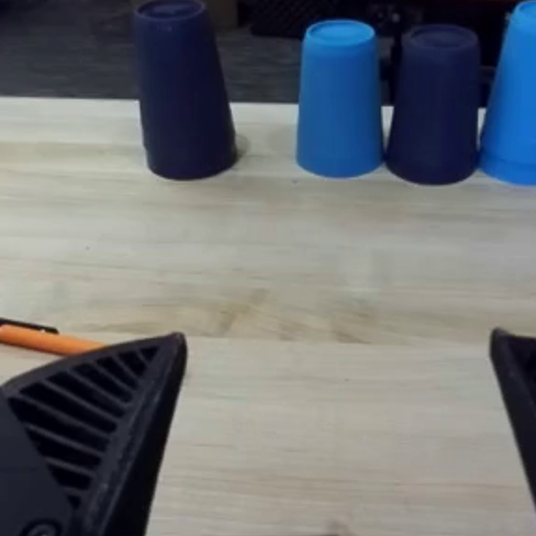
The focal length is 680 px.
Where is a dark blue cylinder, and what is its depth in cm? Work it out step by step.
Pixel: (182, 84)
Edges: (141, 93), (223, 83)
Size in the image = √((223 − 141)² + (93 − 83)²) = 83 px
True size ≈ 6.1 cm
Depth = focal length × true size / size in the image = 680 × 6.1 / 83 = 50.0 cm
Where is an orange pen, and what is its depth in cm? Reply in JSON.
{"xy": [19, 333], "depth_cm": 39.7}
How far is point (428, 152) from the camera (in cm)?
52.1
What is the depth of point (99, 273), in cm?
45.2
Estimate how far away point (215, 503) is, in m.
0.321
